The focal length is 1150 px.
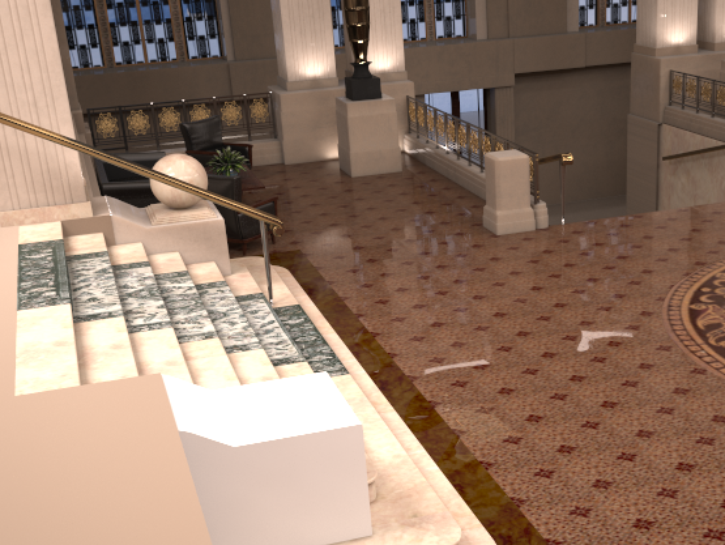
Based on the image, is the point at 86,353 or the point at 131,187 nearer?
the point at 86,353

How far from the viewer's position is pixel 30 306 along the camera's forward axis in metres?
7.82

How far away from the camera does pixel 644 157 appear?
1863cm

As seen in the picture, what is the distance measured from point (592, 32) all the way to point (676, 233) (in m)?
13.6

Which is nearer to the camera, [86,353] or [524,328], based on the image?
[86,353]

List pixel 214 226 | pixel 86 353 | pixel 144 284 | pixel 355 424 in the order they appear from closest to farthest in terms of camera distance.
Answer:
pixel 355 424
pixel 86 353
pixel 144 284
pixel 214 226

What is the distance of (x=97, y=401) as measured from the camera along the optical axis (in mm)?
6115

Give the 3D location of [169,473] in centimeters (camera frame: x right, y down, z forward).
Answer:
(-87, 91, 521)

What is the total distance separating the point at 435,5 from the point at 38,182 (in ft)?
52.2

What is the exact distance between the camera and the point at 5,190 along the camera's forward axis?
9983mm

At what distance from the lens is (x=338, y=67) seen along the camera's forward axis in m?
23.5

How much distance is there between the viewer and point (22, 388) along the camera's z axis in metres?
6.38

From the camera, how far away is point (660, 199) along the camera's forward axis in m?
18.4

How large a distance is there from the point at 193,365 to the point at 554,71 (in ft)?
62.5

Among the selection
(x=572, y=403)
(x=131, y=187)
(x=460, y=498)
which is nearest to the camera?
(x=460, y=498)

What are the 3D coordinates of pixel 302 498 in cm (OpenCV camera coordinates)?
(-32, 118, 597)

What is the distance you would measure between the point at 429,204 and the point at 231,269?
12.6ft

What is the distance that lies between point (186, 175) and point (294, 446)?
5038 millimetres

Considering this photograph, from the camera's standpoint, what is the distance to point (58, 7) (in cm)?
1589

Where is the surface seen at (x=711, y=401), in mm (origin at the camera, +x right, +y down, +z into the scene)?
(2429, 888, 7817)

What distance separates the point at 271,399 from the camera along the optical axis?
6.37m

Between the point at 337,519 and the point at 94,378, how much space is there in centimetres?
176

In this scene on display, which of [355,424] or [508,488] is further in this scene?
[508,488]
